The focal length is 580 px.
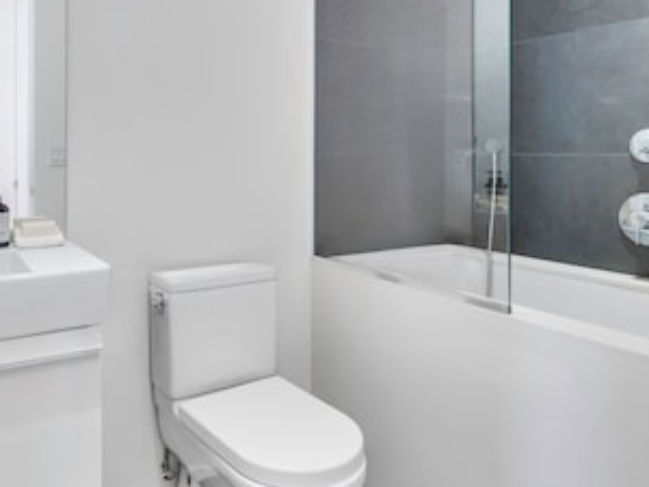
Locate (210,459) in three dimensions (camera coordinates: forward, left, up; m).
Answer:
(1.59, 0.31, -0.56)

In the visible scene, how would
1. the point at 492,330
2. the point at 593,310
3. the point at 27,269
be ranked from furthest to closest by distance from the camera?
the point at 593,310 > the point at 492,330 > the point at 27,269

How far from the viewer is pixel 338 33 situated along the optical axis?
2.11m

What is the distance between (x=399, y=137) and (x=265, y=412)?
3.43 ft

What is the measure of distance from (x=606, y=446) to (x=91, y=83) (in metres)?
1.62

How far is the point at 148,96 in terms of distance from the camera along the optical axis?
178 cm

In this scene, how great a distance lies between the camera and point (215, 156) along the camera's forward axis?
196 centimetres

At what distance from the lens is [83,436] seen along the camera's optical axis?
133 centimetres

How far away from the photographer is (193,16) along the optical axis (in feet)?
6.00

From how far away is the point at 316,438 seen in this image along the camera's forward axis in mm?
1557

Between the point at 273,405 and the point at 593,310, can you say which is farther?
the point at 593,310

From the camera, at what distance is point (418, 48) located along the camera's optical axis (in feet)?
6.66

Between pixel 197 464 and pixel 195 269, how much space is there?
0.58 meters

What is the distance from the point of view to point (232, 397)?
1.78 meters

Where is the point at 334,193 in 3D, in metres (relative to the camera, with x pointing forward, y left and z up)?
(2.22, -0.02, 0.20)

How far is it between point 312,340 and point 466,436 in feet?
2.47

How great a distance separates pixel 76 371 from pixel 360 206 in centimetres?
120

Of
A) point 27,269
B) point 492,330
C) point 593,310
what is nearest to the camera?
point 27,269

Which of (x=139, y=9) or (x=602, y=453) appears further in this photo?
(x=139, y=9)

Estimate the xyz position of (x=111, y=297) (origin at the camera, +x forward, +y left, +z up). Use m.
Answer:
(1.81, 0.68, -0.17)

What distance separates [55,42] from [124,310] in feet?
2.84

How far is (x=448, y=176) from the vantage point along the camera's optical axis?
80.6 inches
